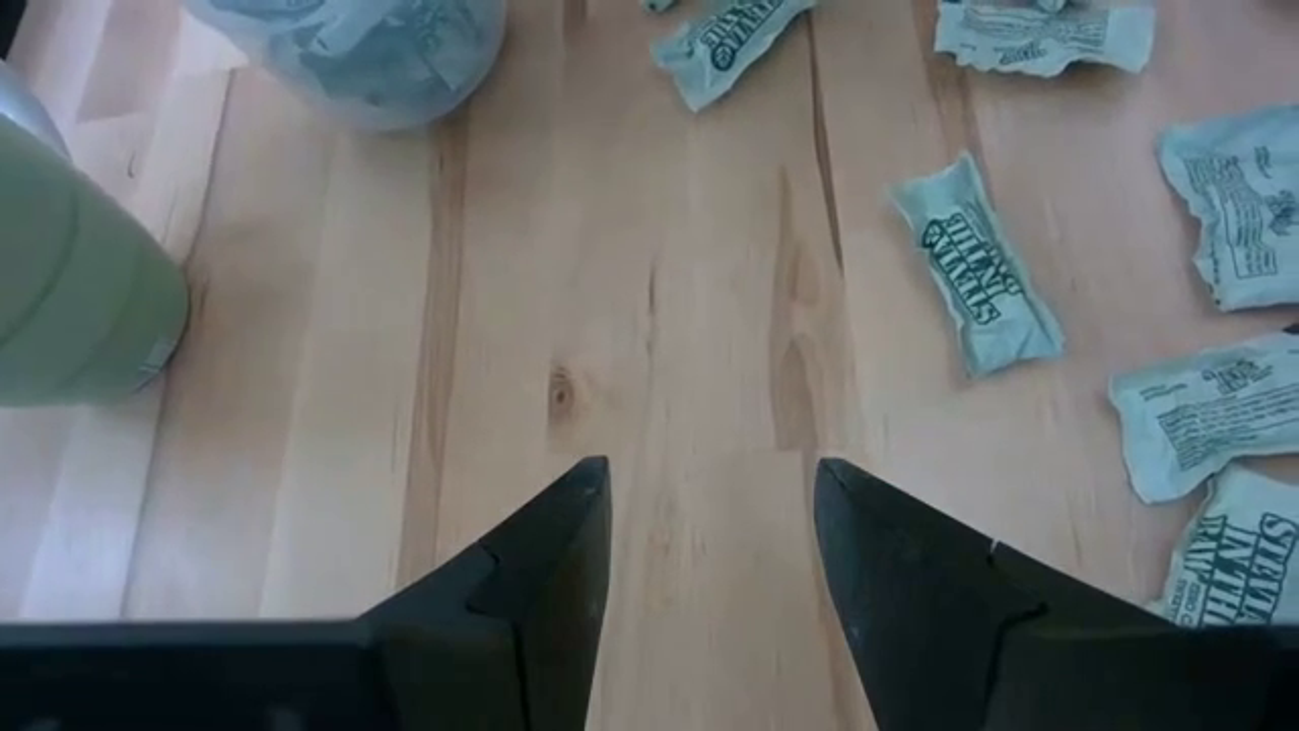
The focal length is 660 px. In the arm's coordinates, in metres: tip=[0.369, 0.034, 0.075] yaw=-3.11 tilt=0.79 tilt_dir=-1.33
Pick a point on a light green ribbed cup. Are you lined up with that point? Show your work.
Light green ribbed cup: at (92, 283)
Going straight down, the gripper lands at: (749, 550)
Error right in the image ~ -0.183 m
Error up in the image ~ 0.075 m
Image right, in the arm's axes = (cos(yaw), sin(yaw)) = (cos(-3.11), sin(-3.11)) = (-1.000, -0.032)
Image up, in the arm's axes = (-sin(yaw), cos(yaw)) = (0.032, -1.000)
Move = error right * image right + error up * image up = -0.183 * (-1.000, -0.032) + 0.075 * (0.032, -1.000) = (0.185, -0.069) m
Target = tip + move = (0.369, 0.034) + (0.185, -0.069) = (0.554, -0.035) m
Length of the move = sqrt(0.185**2 + (-0.069)**2) = 0.197 m
Lined up (within 0.02 m)? 0.197 >= 0.02, so no
